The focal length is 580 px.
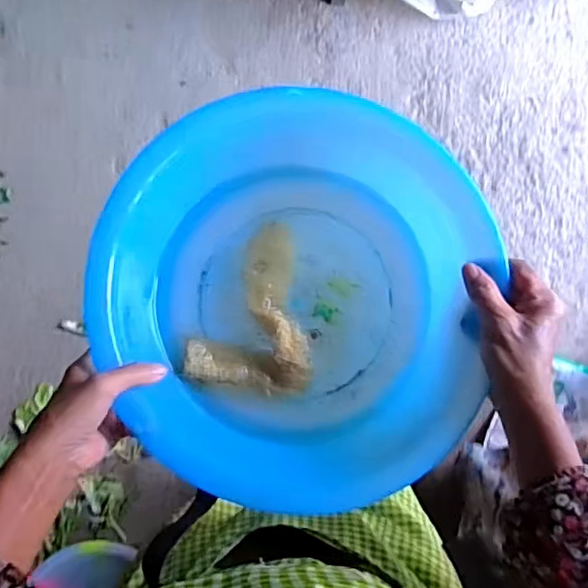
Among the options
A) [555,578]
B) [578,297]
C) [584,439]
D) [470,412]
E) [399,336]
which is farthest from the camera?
[578,297]

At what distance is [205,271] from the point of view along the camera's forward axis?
0.558 m

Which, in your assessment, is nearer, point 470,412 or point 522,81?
point 470,412

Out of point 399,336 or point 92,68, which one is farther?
point 92,68

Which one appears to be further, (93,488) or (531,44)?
(531,44)

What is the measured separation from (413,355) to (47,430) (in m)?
0.330

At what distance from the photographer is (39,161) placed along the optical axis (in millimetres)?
1334

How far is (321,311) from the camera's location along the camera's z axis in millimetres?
584

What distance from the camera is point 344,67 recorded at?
1400 millimetres

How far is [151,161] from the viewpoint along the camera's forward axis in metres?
0.488

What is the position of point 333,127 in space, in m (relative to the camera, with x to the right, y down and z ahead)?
(0.034, -0.142, 0.494)

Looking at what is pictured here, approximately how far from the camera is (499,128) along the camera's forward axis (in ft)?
4.558

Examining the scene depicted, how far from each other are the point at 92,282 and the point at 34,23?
117.0 cm

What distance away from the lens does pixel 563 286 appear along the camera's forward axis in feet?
4.469

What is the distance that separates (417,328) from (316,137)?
20.8 cm

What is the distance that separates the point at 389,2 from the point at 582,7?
48.3cm

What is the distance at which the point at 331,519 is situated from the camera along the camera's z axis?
1.802ft

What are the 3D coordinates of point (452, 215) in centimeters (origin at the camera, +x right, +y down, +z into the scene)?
(13.8, -6.9, 50.3)

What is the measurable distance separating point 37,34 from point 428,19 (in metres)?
0.940

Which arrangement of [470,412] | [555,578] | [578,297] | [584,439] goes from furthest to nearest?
[578,297]
[584,439]
[470,412]
[555,578]

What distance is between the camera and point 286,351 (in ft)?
1.785

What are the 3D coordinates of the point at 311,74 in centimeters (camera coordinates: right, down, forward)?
(4.4, -53.6, 140.7)

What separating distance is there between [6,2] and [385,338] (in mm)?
1345
